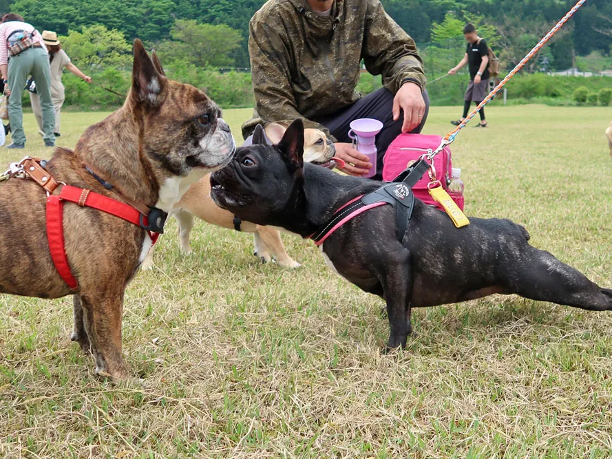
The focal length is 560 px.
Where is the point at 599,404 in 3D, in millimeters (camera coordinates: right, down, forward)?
(1080, 647, 2028)

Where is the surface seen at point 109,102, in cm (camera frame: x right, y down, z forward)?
(-965, -627, 2767)

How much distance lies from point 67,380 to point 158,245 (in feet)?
7.13

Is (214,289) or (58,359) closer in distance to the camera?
(58,359)

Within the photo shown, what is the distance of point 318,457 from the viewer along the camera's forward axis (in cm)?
180

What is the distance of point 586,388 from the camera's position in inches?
84.5

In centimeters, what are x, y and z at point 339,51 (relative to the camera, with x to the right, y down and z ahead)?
(25, -134, 417)

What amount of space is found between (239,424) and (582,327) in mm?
1718

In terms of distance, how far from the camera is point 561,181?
7.02 meters

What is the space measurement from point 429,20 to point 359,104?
257 feet

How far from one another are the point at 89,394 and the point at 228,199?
0.98 meters

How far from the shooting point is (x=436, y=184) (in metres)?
2.88

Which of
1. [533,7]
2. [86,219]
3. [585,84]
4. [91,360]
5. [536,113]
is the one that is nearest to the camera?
[86,219]

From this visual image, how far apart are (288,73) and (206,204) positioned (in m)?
1.20

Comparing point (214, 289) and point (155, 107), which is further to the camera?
point (214, 289)

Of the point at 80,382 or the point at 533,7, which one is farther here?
the point at 533,7

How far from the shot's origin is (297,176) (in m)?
2.50

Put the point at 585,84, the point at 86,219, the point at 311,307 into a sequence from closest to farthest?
1. the point at 86,219
2. the point at 311,307
3. the point at 585,84

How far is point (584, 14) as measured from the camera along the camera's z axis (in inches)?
3010

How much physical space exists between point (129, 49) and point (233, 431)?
5025 centimetres

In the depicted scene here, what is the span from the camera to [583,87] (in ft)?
124

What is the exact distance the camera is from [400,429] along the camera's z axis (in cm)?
193

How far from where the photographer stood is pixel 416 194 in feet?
10.9
